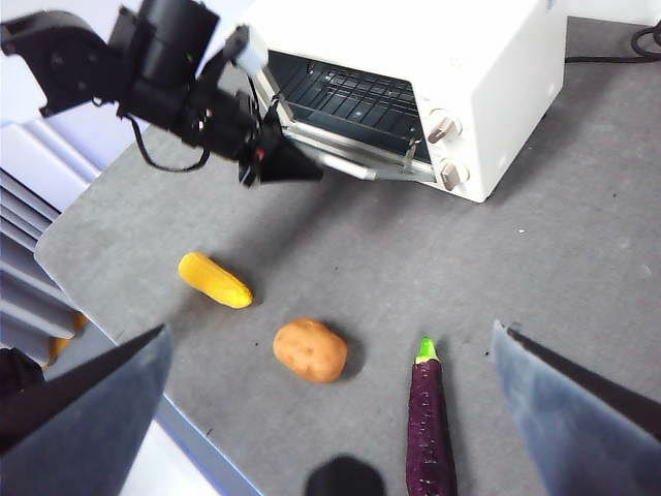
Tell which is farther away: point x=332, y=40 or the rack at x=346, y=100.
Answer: The rack at x=346, y=100 is further.
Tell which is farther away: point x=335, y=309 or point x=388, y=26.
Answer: Point x=335, y=309 is further.
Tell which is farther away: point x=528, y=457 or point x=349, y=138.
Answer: Point x=349, y=138 is further.
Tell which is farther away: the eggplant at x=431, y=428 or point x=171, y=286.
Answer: Point x=171, y=286 is further.
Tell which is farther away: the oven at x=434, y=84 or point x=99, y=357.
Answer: The oven at x=434, y=84 is further.
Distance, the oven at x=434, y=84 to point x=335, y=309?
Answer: Somewhere around 288 millimeters.
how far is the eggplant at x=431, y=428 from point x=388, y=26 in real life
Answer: That's roughly 413 millimeters.
